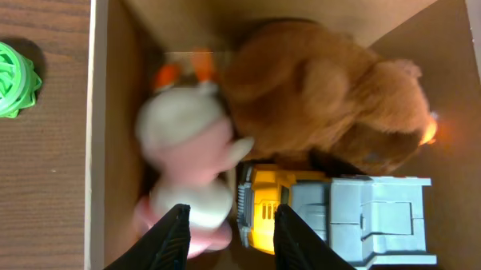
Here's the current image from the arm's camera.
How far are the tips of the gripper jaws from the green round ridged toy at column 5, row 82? I'd put it at 17.5 centimeters.
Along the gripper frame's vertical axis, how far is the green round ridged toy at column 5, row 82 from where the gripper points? It's 2.4 centimeters up in the gripper's frame.
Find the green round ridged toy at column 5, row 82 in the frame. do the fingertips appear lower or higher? The fingertips are lower in the frame.
